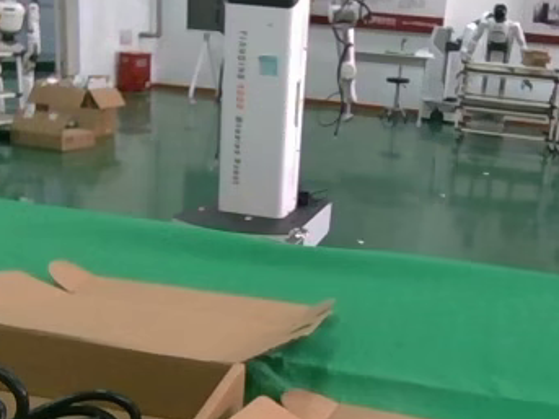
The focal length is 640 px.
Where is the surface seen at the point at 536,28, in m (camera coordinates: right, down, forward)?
(2.452, -1.735, 5.843)

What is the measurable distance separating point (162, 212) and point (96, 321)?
3.090 m

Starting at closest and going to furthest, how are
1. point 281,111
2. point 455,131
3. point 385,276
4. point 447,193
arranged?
point 385,276 → point 281,111 → point 447,193 → point 455,131

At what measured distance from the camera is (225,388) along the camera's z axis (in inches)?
16.46

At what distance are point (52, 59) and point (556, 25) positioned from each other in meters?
4.774

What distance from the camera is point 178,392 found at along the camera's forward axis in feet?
1.542

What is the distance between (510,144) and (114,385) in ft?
18.549

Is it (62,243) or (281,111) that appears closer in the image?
(62,243)

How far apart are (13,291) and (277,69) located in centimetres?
201.6

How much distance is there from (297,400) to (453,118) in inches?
227.57

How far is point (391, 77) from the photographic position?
6334 millimetres

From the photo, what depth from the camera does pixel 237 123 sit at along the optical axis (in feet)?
8.532

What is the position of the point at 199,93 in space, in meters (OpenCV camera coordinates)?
(-0.827, -1.232, 7.018)

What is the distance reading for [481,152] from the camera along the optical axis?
524.9 cm

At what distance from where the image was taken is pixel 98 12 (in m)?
6.611

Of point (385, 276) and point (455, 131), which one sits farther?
point (455, 131)

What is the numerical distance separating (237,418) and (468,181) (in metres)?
4.247

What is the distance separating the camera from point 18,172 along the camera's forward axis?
4.235 metres

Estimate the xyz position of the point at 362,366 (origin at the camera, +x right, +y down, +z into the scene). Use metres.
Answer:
(0.072, 0.136, 0.547)

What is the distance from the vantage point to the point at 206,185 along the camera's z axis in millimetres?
4134

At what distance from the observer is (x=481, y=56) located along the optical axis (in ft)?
18.383

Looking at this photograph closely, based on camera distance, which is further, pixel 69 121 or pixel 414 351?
pixel 69 121

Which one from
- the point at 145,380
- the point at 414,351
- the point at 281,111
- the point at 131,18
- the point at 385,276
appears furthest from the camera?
the point at 131,18
